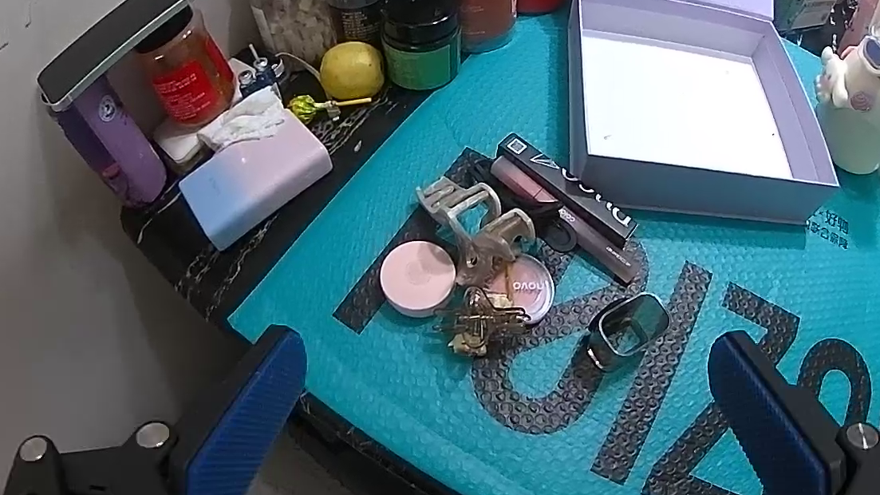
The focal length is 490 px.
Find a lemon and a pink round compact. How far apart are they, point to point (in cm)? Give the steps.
Lemon: pixel (351, 67), depth: about 39.6 cm
Pink round compact: pixel (417, 276), depth: about 31.5 cm
Gap in the image plane: about 17.7 cm
Depth gap = 39.6 - 31.5 = 8.1 cm
Total distance = sqrt(gap in the image plane^2 + depth gap^2) = sqrt(17.7^2 + 8.1^2) = 19.5 cm
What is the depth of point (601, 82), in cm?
45.3
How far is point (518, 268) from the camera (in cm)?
33.3
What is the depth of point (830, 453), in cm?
6.0
